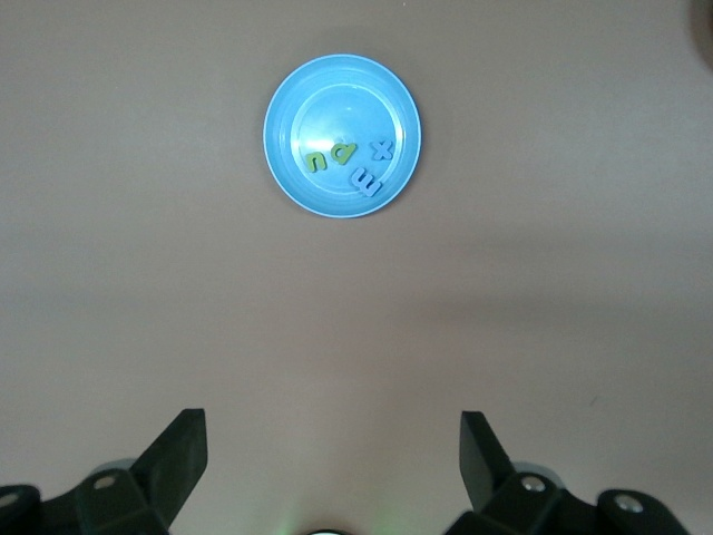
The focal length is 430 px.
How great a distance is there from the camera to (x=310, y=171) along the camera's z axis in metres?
0.570

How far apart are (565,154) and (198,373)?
1.954ft

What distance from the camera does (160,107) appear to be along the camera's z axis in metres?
0.567

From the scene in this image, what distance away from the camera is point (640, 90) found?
0.541 metres

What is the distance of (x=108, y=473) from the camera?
10.7 centimetres

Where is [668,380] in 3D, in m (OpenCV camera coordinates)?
(0.442, 0.155, 0.612)

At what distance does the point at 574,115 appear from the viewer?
1.803ft

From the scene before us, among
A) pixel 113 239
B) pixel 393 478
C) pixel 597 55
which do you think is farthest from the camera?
pixel 393 478

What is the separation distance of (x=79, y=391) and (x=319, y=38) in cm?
61.7

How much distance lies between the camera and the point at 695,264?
58.0cm

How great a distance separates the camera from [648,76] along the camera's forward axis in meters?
0.538

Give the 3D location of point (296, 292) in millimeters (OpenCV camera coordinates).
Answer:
(-89, 28, 608)

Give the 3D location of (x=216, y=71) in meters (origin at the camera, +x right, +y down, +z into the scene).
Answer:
(-0.186, -0.260, 0.557)

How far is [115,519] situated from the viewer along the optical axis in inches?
3.41

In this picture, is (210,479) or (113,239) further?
(210,479)

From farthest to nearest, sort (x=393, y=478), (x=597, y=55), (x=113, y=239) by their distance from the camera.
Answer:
(x=393, y=478) → (x=113, y=239) → (x=597, y=55)

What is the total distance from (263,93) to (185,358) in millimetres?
390

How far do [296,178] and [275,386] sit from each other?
0.988 ft

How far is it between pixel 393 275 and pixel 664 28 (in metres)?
0.452

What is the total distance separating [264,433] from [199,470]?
544 mm

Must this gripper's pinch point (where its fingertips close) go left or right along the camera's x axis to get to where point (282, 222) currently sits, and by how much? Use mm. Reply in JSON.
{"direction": "left", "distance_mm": 96}

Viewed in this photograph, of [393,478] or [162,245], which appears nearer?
[162,245]

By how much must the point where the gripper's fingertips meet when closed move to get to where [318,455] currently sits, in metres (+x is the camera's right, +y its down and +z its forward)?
(-0.053, 0.216, 0.490)

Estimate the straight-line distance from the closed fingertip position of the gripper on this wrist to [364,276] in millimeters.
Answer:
439

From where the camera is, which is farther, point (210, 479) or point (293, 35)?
point (210, 479)

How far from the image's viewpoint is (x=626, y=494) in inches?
3.84

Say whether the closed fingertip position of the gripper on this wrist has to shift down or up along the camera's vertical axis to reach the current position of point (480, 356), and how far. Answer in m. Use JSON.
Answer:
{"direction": "down", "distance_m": 0.057}
